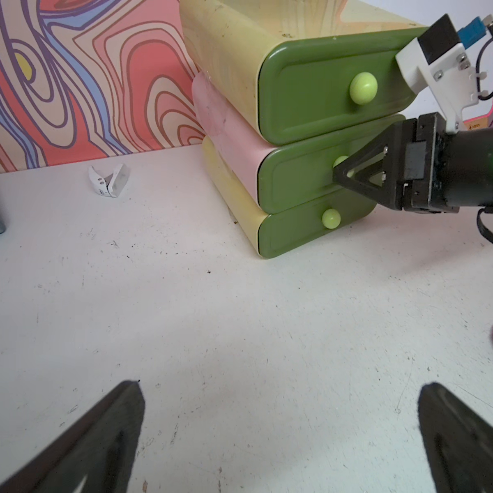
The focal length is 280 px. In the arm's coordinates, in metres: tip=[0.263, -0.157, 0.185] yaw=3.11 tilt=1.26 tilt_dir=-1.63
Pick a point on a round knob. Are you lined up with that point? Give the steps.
Round knob: at (363, 88)
Going straight down, the gripper lands at: (273, 476)
Error right in the picture ≈ 0.067 m
Error up in the picture ≈ 0.226 m
Picture right, in the arm's axes = (cos(yaw), sin(yaw)) = (cos(3.11), sin(3.11)) = (-1.000, 0.032)
Picture up, in the arm's axes = (-sin(yaw), cos(yaw)) = (-0.032, -1.000)
Move = error right × picture right + error up × picture up = 0.067 × (-1.000, 0.032) + 0.226 × (-0.032, -1.000) = (-0.074, -0.224) m
New position = tip + move = (0.263, -0.157) + (-0.074, -0.224) = (0.189, -0.381) m
Distance to move = √((-0.074)² + (-0.224)²) = 0.236 m
Lined up (within 0.02 m)? 0.236 ≥ 0.02, so no
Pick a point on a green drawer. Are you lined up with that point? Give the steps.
Green drawer: at (308, 69)
Going straight down, the gripper lands at: (273, 476)
Error right in the picture ≈ 0.015 m
Error up in the picture ≈ 0.208 m
Picture right, in the arm's axes = (cos(yaw), sin(yaw)) = (cos(3.11), sin(3.11)) = (-1.000, 0.032)
Picture up, in the arm's axes = (-sin(yaw), cos(yaw)) = (-0.032, -1.000)
Move = error right × picture right + error up × picture up = 0.015 × (-1.000, 0.032) + 0.208 × (-0.032, -1.000) = (-0.022, -0.208) m
New position = tip + move = (0.263, -0.157) + (-0.022, -0.208) = (0.241, -0.365) m
Distance to move = √((-0.022)² + (-0.208)²) = 0.209 m
Lined up (within 0.02 m)? 0.209 ≥ 0.02, so no
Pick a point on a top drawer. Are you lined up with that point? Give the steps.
Top drawer: at (284, 55)
Going straight down, the gripper lands at: (273, 476)
Error right in the picture ≈ -0.004 m
Error up in the picture ≈ 0.196 m
Picture right, in the arm's axes = (cos(yaw), sin(yaw)) = (cos(3.11), sin(3.11)) = (-1.000, 0.032)
Picture up, in the arm's axes = (-sin(yaw), cos(yaw)) = (-0.032, -1.000)
Move = error right × picture right + error up × picture up = -0.004 × (-1.000, 0.032) + 0.196 × (-0.032, -1.000) = (-0.002, -0.196) m
New position = tip + move = (0.263, -0.157) + (-0.002, -0.196) = (0.261, -0.353) m
Distance to move = √((-0.002)² + (-0.196)²) = 0.196 m
Lined up (within 0.02 m)? 0.196 ≥ 0.02, so no
